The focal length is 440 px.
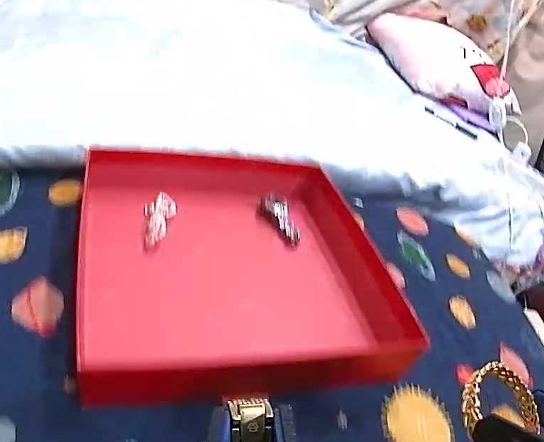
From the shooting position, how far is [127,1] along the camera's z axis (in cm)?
89.7

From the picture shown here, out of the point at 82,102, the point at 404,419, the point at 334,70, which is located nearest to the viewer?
the point at 404,419

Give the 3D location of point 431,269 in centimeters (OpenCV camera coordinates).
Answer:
(18.1, 5.0, 46.8)

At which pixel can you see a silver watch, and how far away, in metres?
(279,215), 0.429 metres

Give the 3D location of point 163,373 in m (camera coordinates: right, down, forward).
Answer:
(-0.059, 0.082, 0.223)

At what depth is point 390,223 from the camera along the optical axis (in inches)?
20.31

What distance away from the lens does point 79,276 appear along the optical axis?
25.1 centimetres

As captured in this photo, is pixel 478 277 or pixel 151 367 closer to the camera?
pixel 151 367

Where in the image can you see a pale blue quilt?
[145, 80]

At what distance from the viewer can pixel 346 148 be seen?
568mm

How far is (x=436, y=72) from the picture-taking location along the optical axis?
100.6 cm

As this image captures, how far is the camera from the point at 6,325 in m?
0.26

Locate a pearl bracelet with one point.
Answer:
[157, 215]

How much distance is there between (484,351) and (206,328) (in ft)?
0.91

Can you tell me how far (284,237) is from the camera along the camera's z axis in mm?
425

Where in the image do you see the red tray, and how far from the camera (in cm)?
[251, 374], 24.7 cm

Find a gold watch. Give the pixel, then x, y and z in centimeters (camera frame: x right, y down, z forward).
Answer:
(251,438), at (-0.5, 6.1, 11.2)

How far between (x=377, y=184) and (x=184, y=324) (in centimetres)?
34.6

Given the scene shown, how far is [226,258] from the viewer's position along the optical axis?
0.38 metres

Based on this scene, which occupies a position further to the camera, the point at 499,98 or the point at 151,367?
the point at 499,98

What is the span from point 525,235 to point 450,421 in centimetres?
52.2
